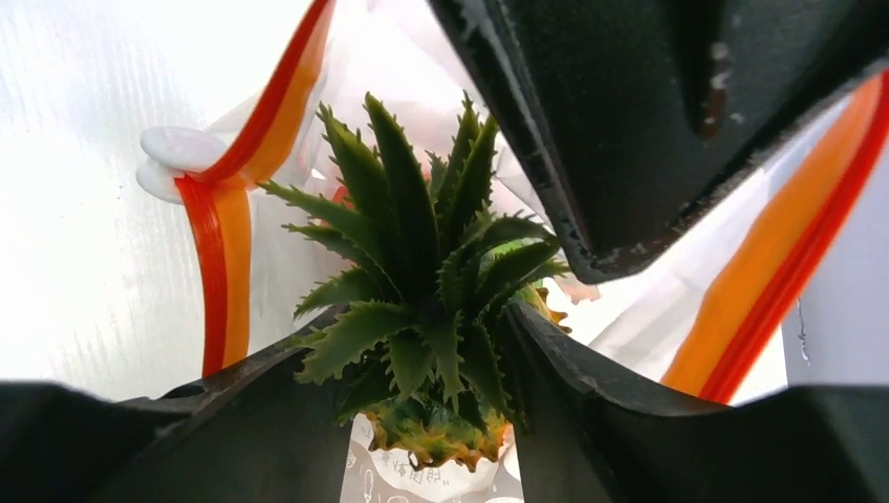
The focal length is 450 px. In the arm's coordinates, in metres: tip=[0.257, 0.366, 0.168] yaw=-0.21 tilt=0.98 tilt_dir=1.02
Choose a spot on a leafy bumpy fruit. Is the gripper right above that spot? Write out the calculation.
Leafy bumpy fruit: at (418, 274)
Going straight down, the gripper lands at: (433, 304)
Error right in the picture ≈ -0.015 m
Error up in the picture ≈ 0.011 m
Picture right, in the arm's axes = (cos(yaw), sin(yaw)) = (cos(-0.21), sin(-0.21)) = (0.978, -0.208)
Picture up, in the arm's axes = (-sin(yaw), cos(yaw)) = (0.208, 0.978)
Move = error right × picture right + error up × picture up = -0.015 × (0.978, -0.208) + 0.011 × (0.208, 0.978) = (-0.012, 0.014) m
Goal = tip + move = (0.257, 0.366) + (-0.012, 0.014) = (0.245, 0.380) m
Distance to move = √((-0.012)² + 0.014²) = 0.018 m
Lined up (within 0.02 m)? 0.018 < 0.02, so yes
